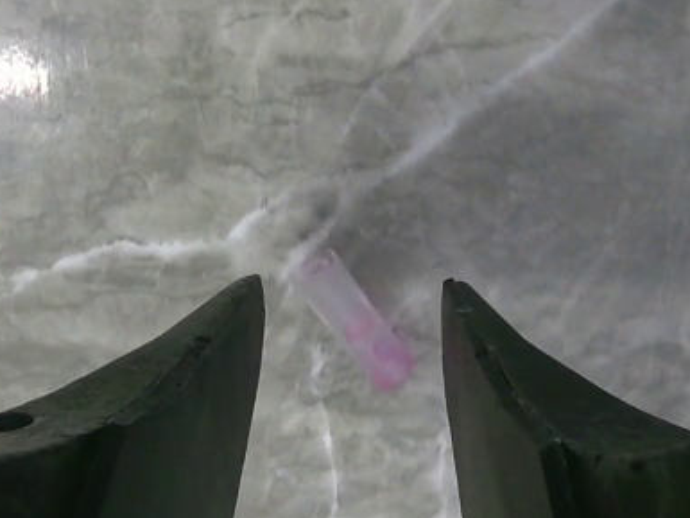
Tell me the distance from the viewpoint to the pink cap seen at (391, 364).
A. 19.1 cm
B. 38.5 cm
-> A.
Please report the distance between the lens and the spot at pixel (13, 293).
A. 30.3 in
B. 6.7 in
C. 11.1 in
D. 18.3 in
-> B.
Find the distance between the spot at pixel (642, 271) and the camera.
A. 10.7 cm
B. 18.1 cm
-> B.
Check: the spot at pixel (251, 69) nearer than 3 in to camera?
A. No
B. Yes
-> A.
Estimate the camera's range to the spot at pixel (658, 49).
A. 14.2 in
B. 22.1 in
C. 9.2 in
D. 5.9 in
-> D.
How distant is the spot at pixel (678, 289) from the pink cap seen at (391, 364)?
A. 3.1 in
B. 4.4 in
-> A.
